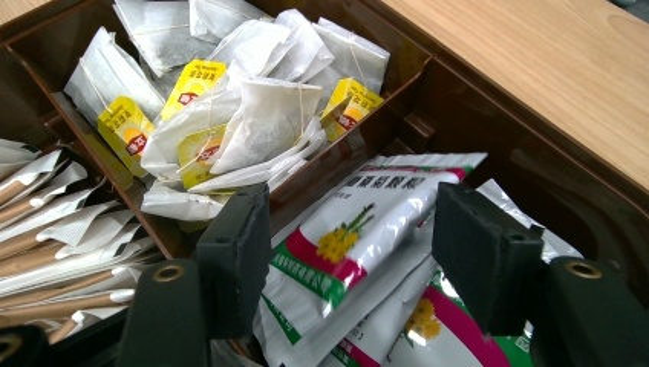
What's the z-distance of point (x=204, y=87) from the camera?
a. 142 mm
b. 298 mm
a. 142 mm
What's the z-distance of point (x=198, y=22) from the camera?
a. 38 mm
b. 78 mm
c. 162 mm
c. 162 mm
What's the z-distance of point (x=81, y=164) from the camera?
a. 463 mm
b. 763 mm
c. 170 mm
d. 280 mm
c. 170 mm
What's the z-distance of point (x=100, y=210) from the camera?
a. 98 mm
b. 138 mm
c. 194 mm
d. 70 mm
b. 138 mm
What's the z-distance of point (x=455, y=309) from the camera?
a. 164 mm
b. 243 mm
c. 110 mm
c. 110 mm
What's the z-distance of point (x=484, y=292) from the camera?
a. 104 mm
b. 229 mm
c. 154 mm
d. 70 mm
d. 70 mm
